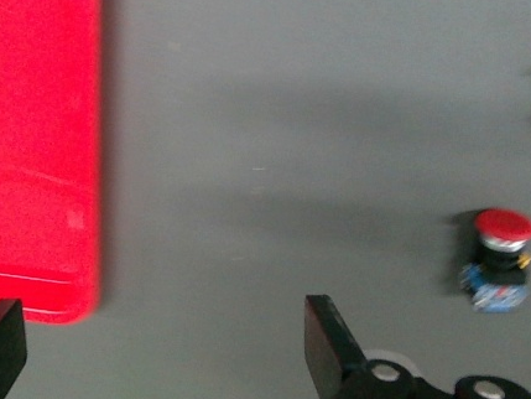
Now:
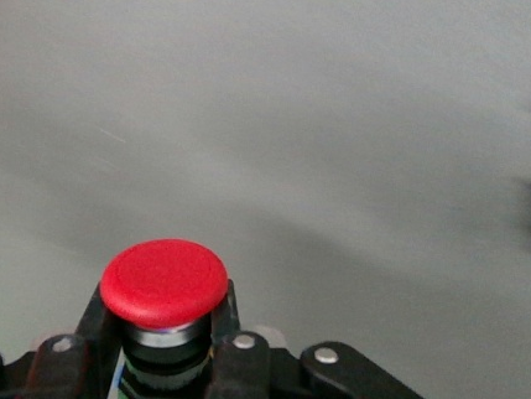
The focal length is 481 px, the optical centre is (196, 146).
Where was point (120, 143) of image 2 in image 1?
[269, 172]
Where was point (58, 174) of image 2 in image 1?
[229, 205]
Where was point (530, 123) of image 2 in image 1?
[528, 82]
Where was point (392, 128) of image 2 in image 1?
[445, 110]
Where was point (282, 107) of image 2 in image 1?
[372, 117]
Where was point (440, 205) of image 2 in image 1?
[488, 148]
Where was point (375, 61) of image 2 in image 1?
[423, 73]
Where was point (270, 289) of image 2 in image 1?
[392, 238]
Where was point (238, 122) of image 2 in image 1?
[346, 135]
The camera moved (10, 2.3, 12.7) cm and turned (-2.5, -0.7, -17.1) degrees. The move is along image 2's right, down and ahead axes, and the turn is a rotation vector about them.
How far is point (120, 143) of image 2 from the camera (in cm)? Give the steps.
In image 1: (269, 172)
Lens distortion: small
Corrected for the turn = (269, 172) rotated by (2.5, 0.7, 17.1) degrees = (267, 172)
Disparity in x = 267 − 120 = 147 px
Pixels from centre = 267 − 196 = 71 px
Depth = (focal length × move right − pixels from centre × move ahead) ÷ disparity = (481 × 10 − 71 × 12.7) ÷ 147 = (4810 − 901.7) ÷ 147 = 3908.3 ÷ 147 = 26.6 cm
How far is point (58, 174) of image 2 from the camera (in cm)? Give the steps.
In image 1: (229, 205)
Lens distortion: small
Corrected for the turn = (229, 205) rotated by (2.5, 0.7, 17.1) degrees = (219, 192)
Disparity in x = 219 − 58 = 161 px
Pixels from centre = 219 − 196 = 23 px
Depth = (focal length × move right − pixels from centre × move ahead) ÷ disparity = (481 × 10 − 23 × 12.7) ÷ 161 = (4810 − 292.1) ÷ 161 = 4517.9 ÷ 161 = 28.1 cm
